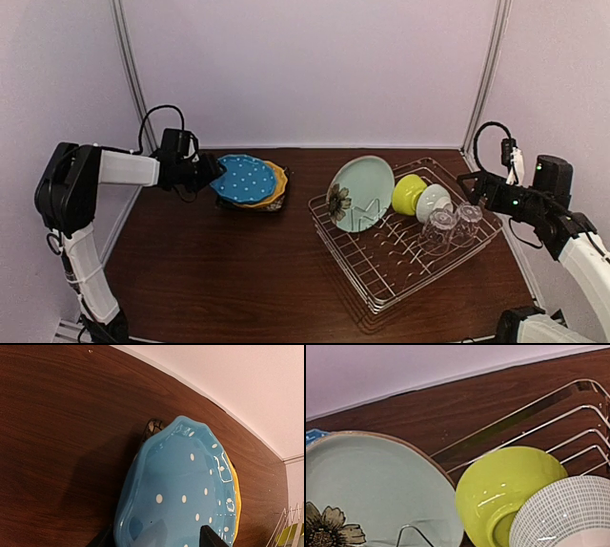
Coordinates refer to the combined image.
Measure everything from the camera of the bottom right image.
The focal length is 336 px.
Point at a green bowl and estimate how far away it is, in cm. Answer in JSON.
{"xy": [496, 488], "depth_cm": 27.7}
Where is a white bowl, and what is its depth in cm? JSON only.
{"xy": [575, 537], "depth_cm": 22.2}
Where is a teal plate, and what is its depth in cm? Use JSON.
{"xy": [372, 503], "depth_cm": 33.1}
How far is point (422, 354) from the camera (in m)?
0.641
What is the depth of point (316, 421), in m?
0.847
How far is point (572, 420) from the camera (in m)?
0.437
